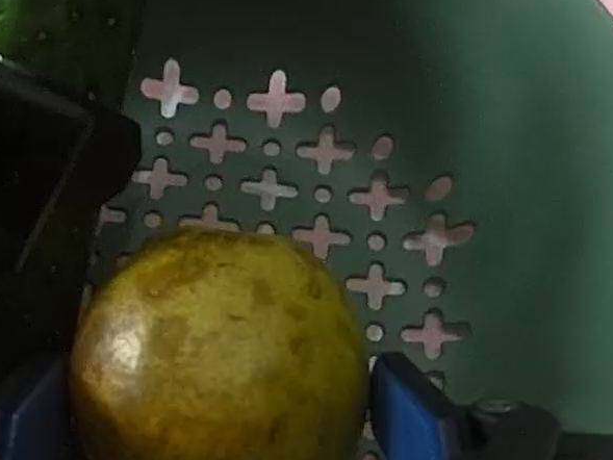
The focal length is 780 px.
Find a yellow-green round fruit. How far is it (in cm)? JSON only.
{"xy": [221, 384], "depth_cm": 11.3}
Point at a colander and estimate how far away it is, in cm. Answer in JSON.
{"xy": [598, 102], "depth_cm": 15.6}
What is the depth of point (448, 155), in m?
0.21
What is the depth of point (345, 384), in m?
0.12
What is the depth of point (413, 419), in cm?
10.4
